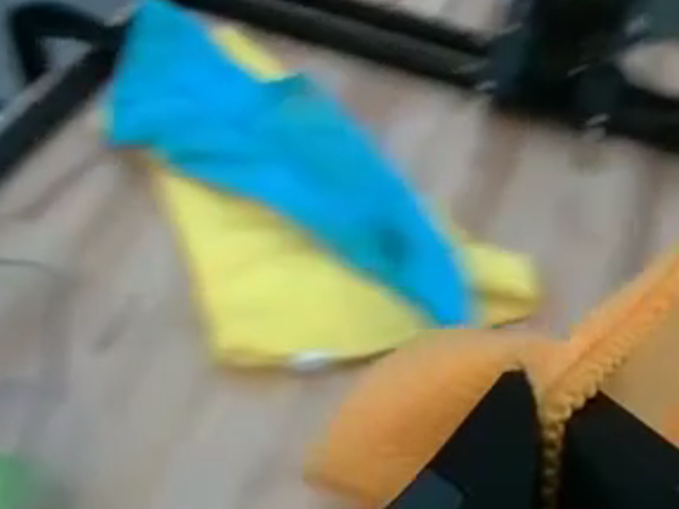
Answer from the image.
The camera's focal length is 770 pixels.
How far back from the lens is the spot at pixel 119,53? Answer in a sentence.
Along the camera's viewing axis, the spot at pixel 119,53 is 71 centimetres out.
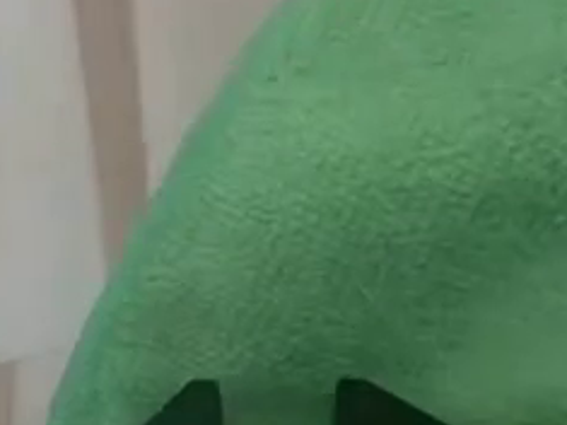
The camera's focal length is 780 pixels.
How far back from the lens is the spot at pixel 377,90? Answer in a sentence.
Along the camera's viewing axis, the spot at pixel 377,90 is 12 centimetres out.
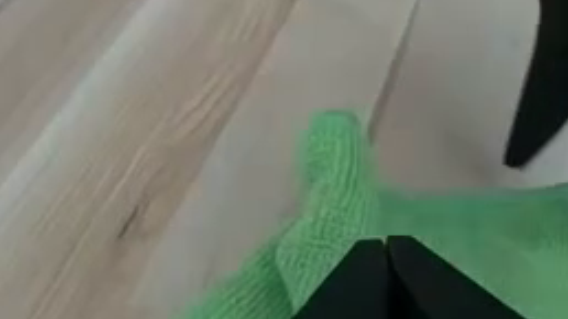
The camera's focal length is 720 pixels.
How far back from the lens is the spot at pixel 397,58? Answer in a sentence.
Along the camera's viewing axis, the spot at pixel 397,58 is 27 centimetres out.
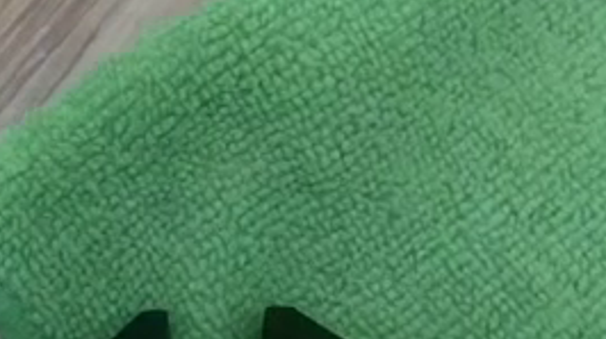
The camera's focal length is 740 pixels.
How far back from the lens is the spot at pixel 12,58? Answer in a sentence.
Along the camera's viewing axis, the spot at pixel 12,58 is 11 centimetres out.
